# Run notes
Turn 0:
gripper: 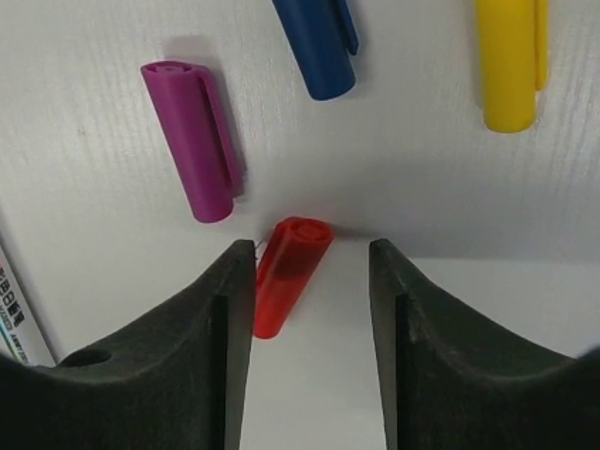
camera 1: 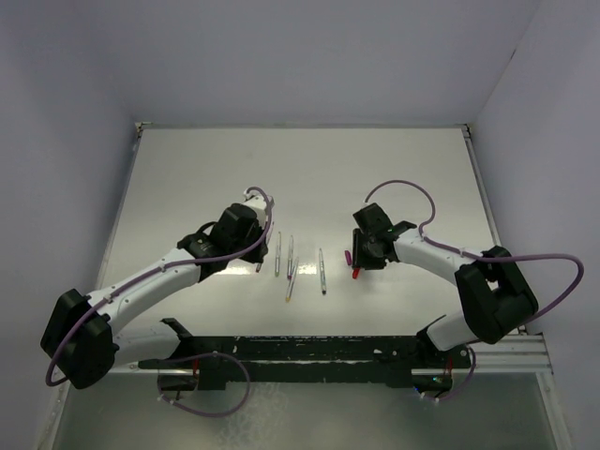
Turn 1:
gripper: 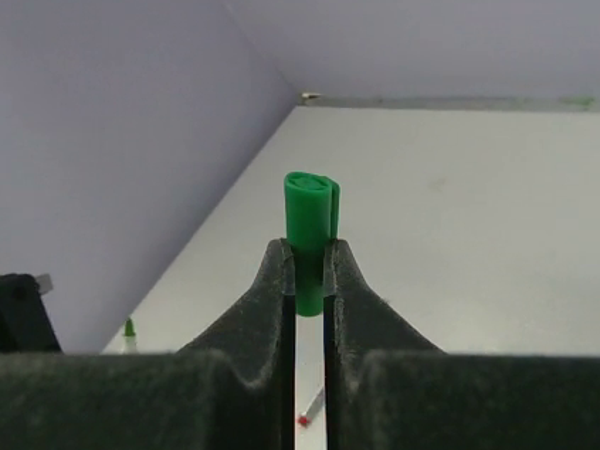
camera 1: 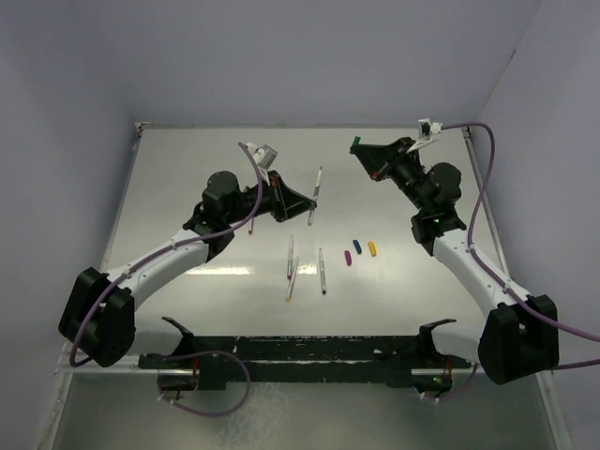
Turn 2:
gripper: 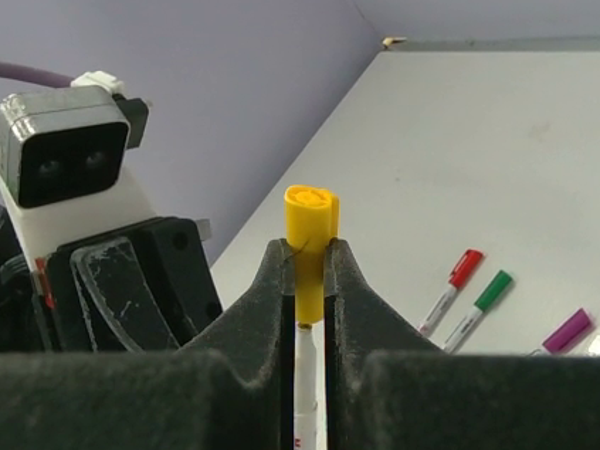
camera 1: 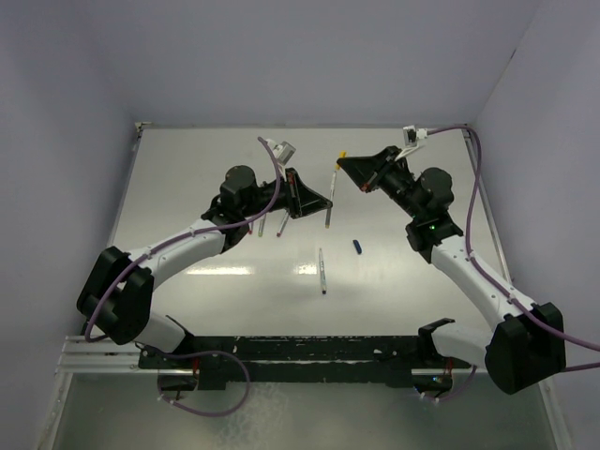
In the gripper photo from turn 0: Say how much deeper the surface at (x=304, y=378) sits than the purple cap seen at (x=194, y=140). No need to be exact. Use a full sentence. Relative to the camera, the surface at (x=304, y=378) is deeper than the purple cap seen at (x=194, y=140) by 0.05 metres.
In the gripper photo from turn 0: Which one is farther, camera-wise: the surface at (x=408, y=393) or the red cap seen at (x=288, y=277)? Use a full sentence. Between the surface at (x=408, y=393) and the red cap seen at (x=288, y=277), the object deeper in the scene is the red cap seen at (x=288, y=277).
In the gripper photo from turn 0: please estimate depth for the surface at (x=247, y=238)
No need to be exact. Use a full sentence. The range from the camera to the surface at (x=247, y=238) is 0.15 metres.
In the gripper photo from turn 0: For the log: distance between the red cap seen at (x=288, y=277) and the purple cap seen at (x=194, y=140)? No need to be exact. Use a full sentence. The red cap seen at (x=288, y=277) and the purple cap seen at (x=194, y=140) are 0.05 metres apart.
